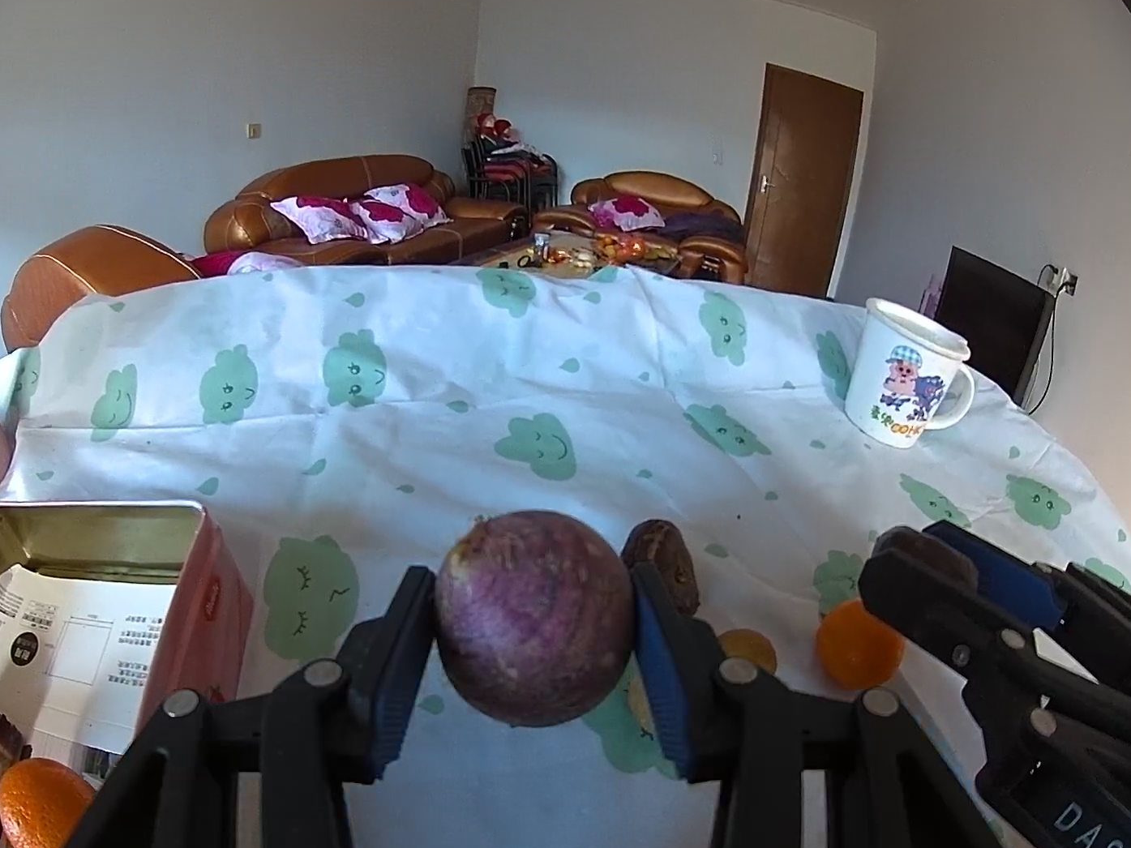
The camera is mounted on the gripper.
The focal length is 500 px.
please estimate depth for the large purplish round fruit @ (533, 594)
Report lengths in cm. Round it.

9 centimetres

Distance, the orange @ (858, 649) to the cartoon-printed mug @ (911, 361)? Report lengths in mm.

246 millimetres

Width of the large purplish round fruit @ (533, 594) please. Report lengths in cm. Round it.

4 centimetres

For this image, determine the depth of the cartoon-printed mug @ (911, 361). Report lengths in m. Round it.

0.28 metres

